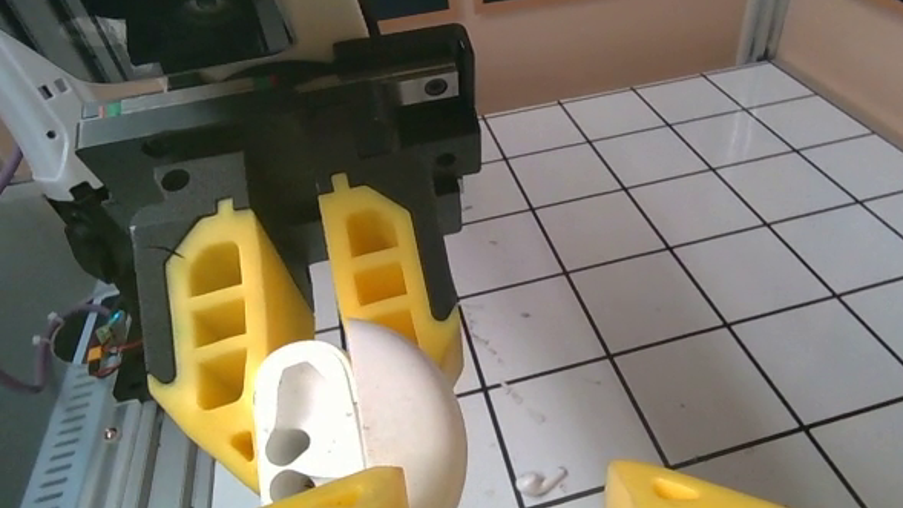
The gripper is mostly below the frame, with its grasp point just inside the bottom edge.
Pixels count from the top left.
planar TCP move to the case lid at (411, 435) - Left 0.015 m / up 0.003 m.
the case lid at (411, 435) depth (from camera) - 0.101 m.
